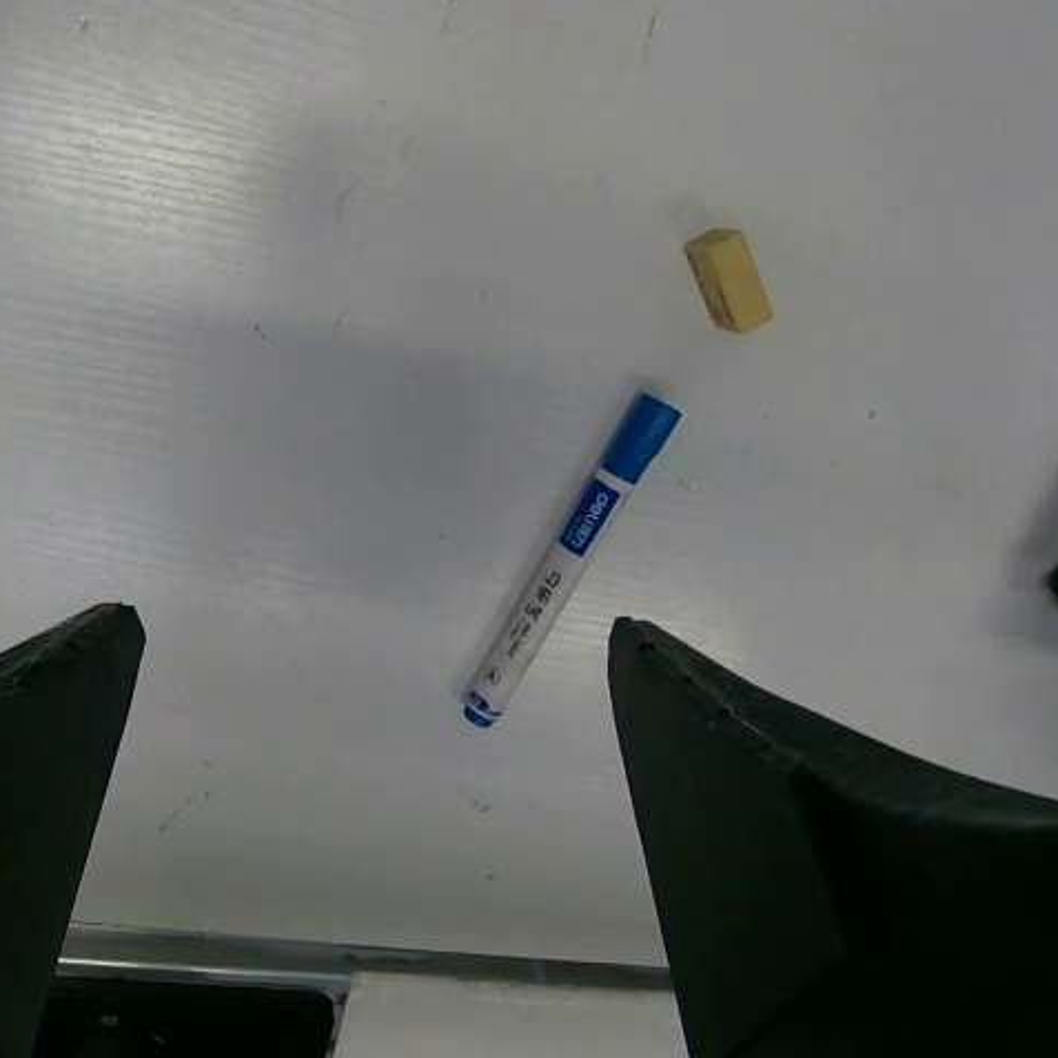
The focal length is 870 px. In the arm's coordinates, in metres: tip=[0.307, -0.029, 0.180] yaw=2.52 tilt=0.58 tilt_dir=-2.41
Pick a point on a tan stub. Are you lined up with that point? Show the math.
Tan stub: at (728, 280)
Where the gripper would land: (322, 432)
Gap right in the image ~ 0.133 m
Gap up in the image ~ 0.052 m
Image right, in the arm's axes = (cos(yaw), sin(yaw)) = (cos(2.52), sin(2.52)) = (-0.813, 0.582)
Image up, in the arm's axes = (-sin(yaw), cos(yaw)) = (-0.582, -0.813)
Move = gap right * image right + gap up * image up = 0.133 * (-0.813, 0.582) + 0.052 * (-0.582, -0.813) = (-0.138, 0.035) m
Target = tip + move = (0.307, -0.029) + (-0.138, 0.035) = (0.169, 0.006) m
Length of the move = sqrt((-0.138)**2 + 0.035**2) = 0.142 m
Lined up (within 0.02 m)? 0.142 >= 0.02, so no
